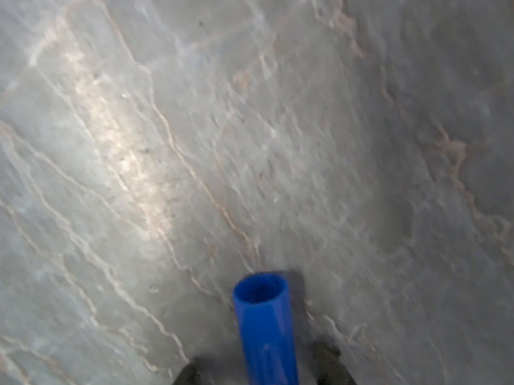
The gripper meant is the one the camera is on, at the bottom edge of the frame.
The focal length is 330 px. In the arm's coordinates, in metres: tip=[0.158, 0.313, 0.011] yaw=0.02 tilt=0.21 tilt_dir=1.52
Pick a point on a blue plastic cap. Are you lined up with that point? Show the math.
Blue plastic cap: pixel (263, 291)
Where the gripper would land: (260, 383)
Gap right in the image ≈ 0.001 m
Gap up in the image ≈ 0.029 m
Image right, in the arm's axes = (cos(yaw), sin(yaw)) = (cos(0.02), sin(0.02)) = (1.000, 0.020)
Image up, in the arm's axes = (-sin(yaw), cos(yaw)) = (-0.020, 1.000)
Move = gap right × image right + gap up × image up = 0.001 × (1.000, 0.020) + 0.029 × (-0.020, 1.000) = (0.000, 0.029) m
Goal = tip + move = (0.158, 0.313) + (0.000, 0.029) = (0.158, 0.342) m
Length of the move = √(0.000² + 0.029²) = 0.029 m
Lined up (within 0.02 m)? 0.029 ≥ 0.02, so no
